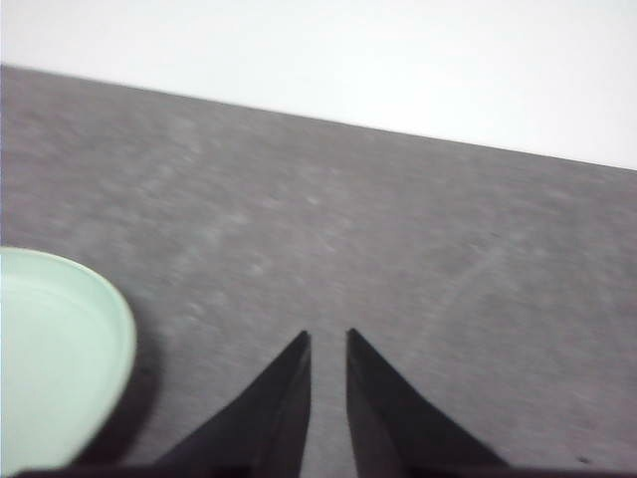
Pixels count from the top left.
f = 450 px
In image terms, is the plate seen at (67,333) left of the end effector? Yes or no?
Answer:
Yes.
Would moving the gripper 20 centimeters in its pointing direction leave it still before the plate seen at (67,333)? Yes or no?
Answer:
No.
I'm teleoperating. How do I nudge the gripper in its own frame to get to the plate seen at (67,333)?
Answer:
15.5 centimeters left / 7.8 centimeters down / 12.6 centimeters forward.
